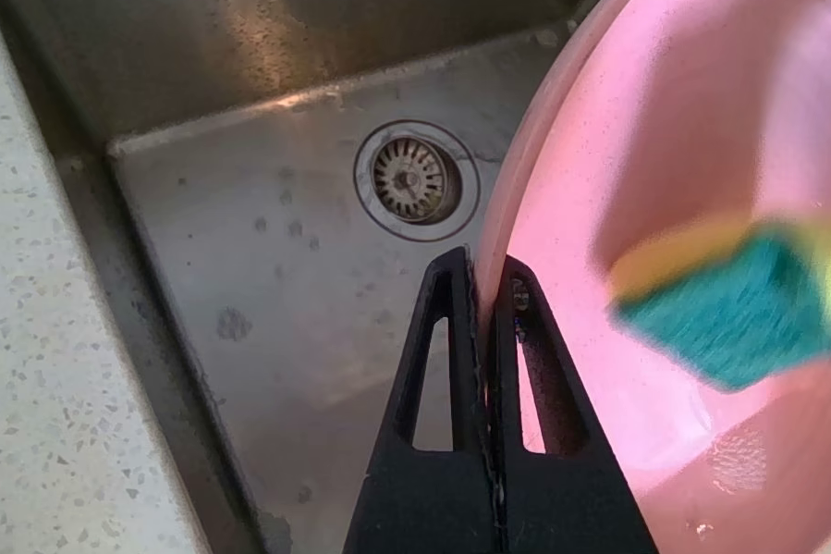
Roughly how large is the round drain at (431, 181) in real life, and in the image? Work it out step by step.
Physical span ≈ 11.4 cm
Endpoints: (355, 181), (477, 181)
Apparent span = 477 - 355 = 122 px
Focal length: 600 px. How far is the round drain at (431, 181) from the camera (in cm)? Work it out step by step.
Depth = focal length · physical span / apparent span = 600 · 11.4 / 122 = 56.1 cm
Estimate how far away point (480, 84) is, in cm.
58.0
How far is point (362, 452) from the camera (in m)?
0.481
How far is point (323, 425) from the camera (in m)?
0.476
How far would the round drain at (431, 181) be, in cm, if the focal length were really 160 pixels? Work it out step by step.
Depth = focal length · physical span / apparent span = 160 · 11.4 / 122 = 15.0 cm
